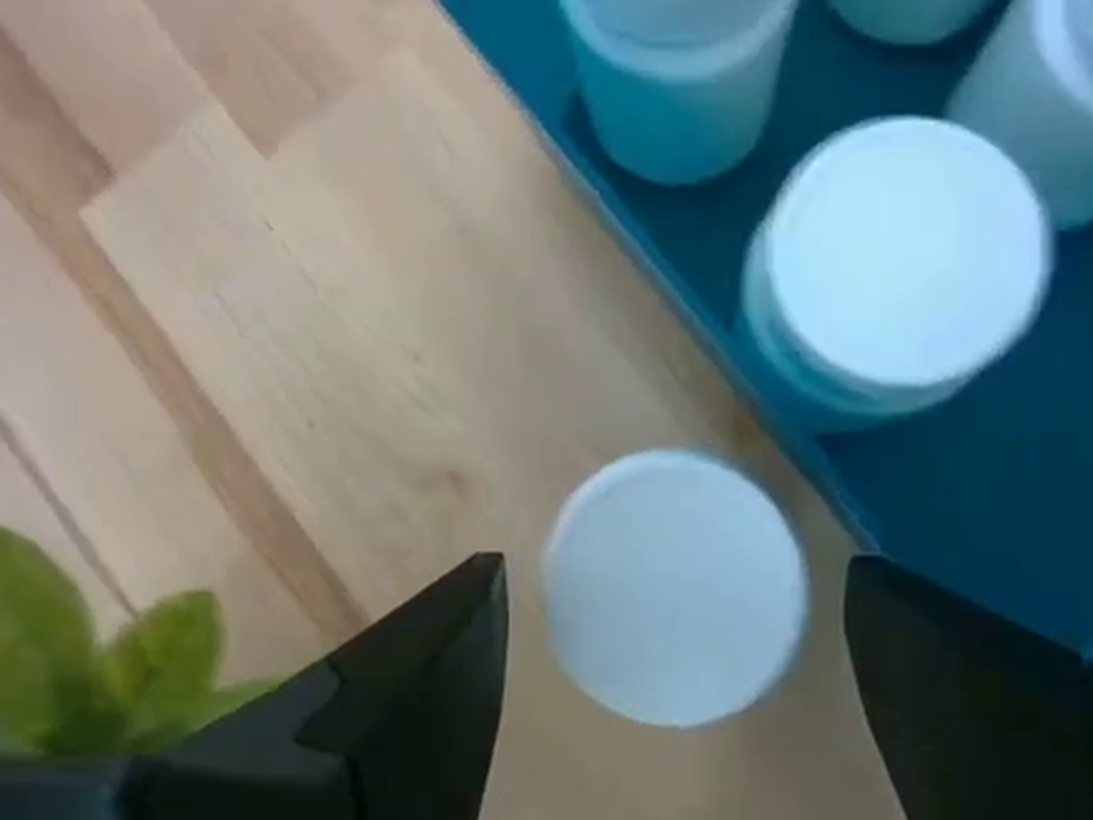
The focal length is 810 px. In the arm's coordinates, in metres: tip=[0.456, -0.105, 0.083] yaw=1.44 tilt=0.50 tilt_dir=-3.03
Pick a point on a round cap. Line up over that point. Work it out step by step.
Round cap: pixel (675, 562)
Where the gripper would land: (681, 590)
Gap right in the picture ≈ 0.000 m
Gap up in the picture ≈ 0.003 m
Picture right, in the arm's axes = (cos(yaw), sin(yaw)) = (cos(1.44), sin(1.44)) = (0.130, 0.991)
Picture up, in the arm's axes = (-sin(yaw), cos(yaw)) = (-0.991, 0.130)
Move = gap right · picture right + gap up · picture up = 0.000 · (0.130, 0.991) + 0.003 · (-0.991, 0.130) = (-0.003, 0.000) m
Goal = tip + move = (0.456, -0.105) + (-0.003, 0.000) = (0.453, -0.105) m
Length of the move = √((-0.003)² + 0.000²) = 0.003 m
Lined up before the move (within 0.02 m)? 0.003 < 0.02, so yes
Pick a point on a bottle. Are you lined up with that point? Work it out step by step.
Bottle: pixel (680, 48)
Where the gripper would land: (681, 590)
Gap right in the picture ≈ 0.000 m
Gap up in the picture ≈ 0.081 m
Picture right, in the arm's axes = (cos(yaw), sin(yaw)) = (cos(1.44), sin(1.44)) = (0.130, 0.991)
Picture up, in the arm's axes = (-sin(yaw), cos(yaw)) = (-0.991, 0.130)
Move = gap right · picture right + gap up · picture up = 0.000 · (0.130, 0.991) + 0.081 · (-0.991, 0.130) = (-0.080, 0.011) m
Goal = tip + move = (0.456, -0.105) + (-0.080, 0.011) = (0.376, -0.094) m
Length of the move = √((-0.080)² + 0.011²) = 0.081 m
Lined up (within 0.02 m)? 0.081 ≥ 0.02, so no
